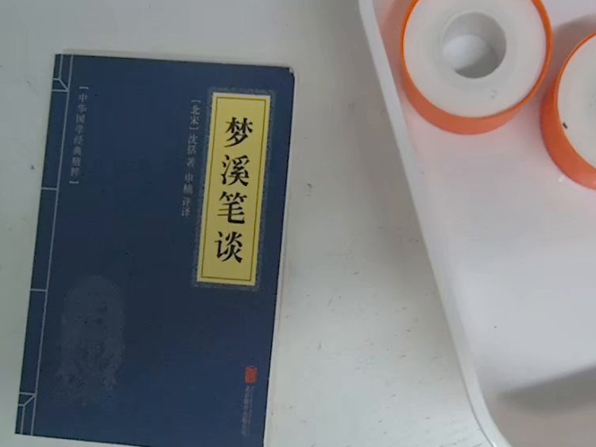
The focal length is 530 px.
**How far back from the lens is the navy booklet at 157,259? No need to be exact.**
~27 centimeters

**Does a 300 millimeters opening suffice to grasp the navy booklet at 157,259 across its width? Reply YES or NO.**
YES

